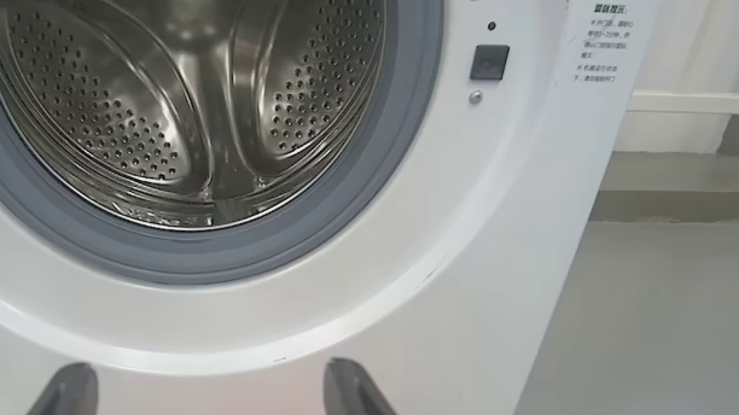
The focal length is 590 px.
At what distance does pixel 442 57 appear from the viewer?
0.420 meters

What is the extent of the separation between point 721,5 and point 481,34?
4.185 feet

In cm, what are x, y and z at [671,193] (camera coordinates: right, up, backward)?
(59.9, 1.9, -140.0)

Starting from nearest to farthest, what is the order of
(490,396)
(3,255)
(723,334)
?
(3,255) → (490,396) → (723,334)

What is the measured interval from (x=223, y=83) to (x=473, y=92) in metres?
0.373

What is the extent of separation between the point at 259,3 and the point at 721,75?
48.82 inches

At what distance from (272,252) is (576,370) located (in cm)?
59.0

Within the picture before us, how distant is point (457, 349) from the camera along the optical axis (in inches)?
20.04

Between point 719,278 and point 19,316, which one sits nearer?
point 19,316

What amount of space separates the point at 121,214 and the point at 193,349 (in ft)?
0.425

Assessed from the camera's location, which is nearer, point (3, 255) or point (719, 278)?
point (3, 255)

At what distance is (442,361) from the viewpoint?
0.512m

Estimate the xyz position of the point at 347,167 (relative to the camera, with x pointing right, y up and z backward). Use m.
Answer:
(-0.017, 0.028, -0.443)

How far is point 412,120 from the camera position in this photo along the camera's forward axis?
429mm

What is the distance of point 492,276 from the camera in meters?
0.483

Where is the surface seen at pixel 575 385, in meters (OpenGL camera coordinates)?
(0.268, -0.240, -0.856)

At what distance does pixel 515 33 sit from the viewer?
16.76 inches

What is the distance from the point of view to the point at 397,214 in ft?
1.515

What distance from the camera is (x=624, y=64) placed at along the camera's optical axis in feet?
1.433

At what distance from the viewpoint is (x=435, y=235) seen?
472 mm

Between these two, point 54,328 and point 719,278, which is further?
point 719,278

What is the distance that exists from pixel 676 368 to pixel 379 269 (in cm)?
62.4

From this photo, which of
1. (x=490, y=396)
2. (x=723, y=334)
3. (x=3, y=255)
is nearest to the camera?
(x=3, y=255)
